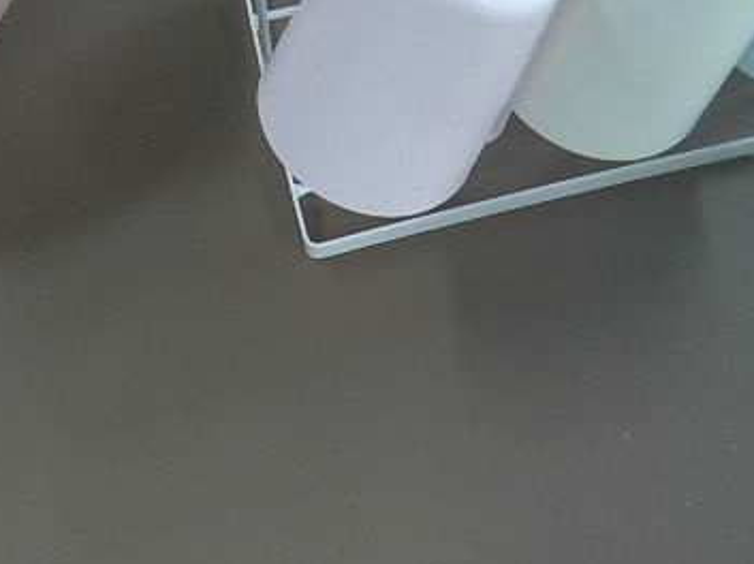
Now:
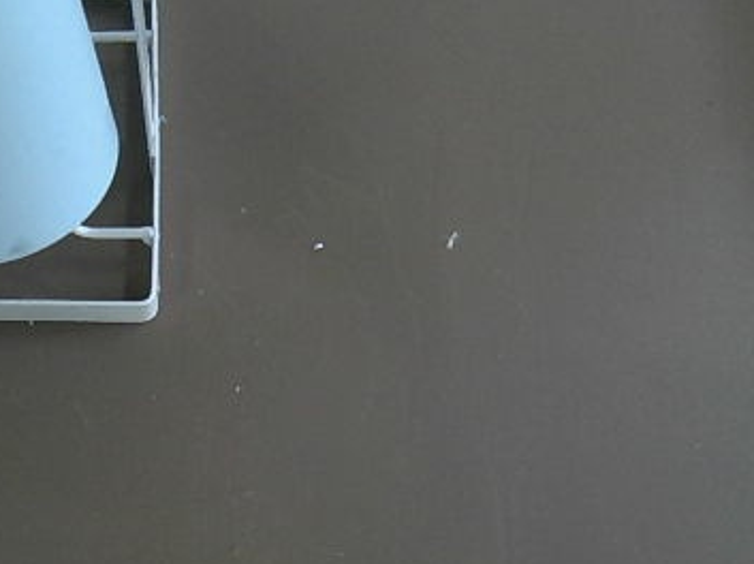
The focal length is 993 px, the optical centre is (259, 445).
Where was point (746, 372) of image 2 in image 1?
out of view
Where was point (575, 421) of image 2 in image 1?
out of view
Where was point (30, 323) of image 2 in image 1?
[753, 155]
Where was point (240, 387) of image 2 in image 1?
out of view
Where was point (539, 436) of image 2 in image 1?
out of view
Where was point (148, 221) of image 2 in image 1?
out of view
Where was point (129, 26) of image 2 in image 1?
out of view
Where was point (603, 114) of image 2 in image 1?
out of view
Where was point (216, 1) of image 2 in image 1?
out of view
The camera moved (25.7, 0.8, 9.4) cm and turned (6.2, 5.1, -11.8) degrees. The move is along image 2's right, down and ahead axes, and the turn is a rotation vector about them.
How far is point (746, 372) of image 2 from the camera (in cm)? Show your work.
In image 1: out of view, so can't triangulate
Depth: about 34.4 cm
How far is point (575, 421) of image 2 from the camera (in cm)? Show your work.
In image 1: out of view, so can't triangulate
Depth: about 33.7 cm
